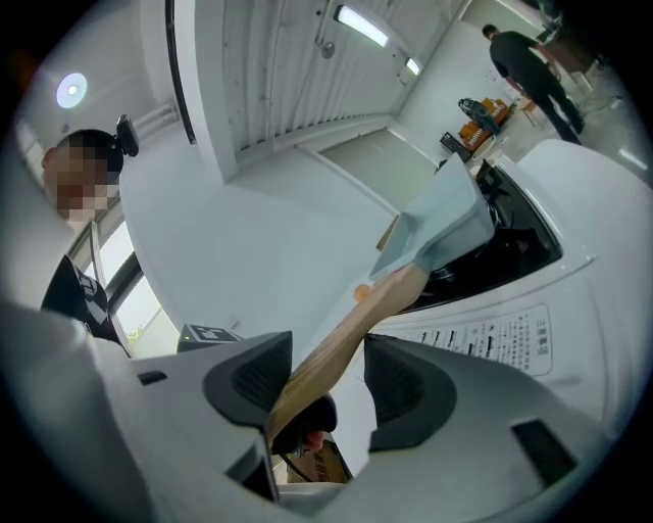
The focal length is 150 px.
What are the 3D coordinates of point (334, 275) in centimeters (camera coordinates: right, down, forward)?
(5.2, 14.8, 132.4)

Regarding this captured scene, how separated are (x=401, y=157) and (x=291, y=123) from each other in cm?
281.4

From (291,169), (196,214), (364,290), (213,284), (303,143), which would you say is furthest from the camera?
(303,143)

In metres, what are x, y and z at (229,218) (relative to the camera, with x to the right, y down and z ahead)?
(-0.928, -0.376, 1.275)

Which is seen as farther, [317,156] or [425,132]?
[425,132]

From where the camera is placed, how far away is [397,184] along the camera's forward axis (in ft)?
8.649

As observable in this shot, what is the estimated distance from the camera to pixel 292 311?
1129 mm

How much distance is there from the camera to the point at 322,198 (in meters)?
1.635

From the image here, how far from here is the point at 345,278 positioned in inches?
52.65

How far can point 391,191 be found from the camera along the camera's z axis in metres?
2.486

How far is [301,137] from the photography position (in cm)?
189.8

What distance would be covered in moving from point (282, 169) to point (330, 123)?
168.5cm

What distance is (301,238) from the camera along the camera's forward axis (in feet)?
4.535

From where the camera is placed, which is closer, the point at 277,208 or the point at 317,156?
the point at 277,208

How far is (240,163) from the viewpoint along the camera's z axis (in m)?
1.459

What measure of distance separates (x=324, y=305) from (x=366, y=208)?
1.210 m

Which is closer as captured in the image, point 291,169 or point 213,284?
point 213,284

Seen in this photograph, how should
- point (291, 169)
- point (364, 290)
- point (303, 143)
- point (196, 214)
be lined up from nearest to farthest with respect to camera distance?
1. point (364, 290)
2. point (196, 214)
3. point (291, 169)
4. point (303, 143)

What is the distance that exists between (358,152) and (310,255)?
2.669 meters

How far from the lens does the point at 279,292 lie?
1.158 m

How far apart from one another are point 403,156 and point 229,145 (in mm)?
3886

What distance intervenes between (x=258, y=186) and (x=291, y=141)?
93.8cm

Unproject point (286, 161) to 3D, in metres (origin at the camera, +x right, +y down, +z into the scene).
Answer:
(-0.534, -1.226, 1.740)
